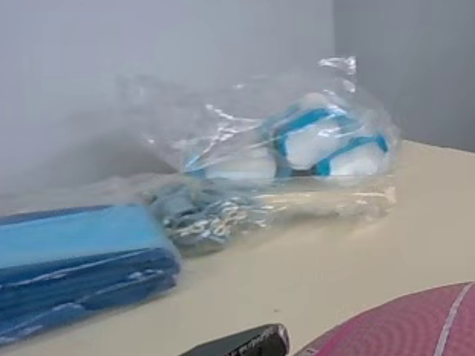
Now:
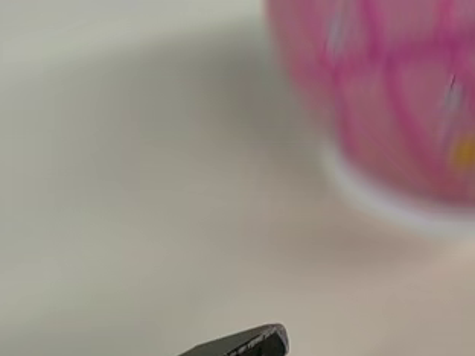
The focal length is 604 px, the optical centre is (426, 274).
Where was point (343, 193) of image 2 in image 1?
out of view
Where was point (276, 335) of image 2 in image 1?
on the gripper
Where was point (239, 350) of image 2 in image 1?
on the gripper
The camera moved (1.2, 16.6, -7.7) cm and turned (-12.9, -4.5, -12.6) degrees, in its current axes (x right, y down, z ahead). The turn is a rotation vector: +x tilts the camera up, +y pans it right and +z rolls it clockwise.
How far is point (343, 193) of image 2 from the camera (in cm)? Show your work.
In image 1: out of view, so can't triangulate
Depth ≈ 23.7 cm
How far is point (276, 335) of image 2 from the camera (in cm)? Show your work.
In image 1: it moves with the camera, so can't triangulate
Depth ≈ 9.8 cm
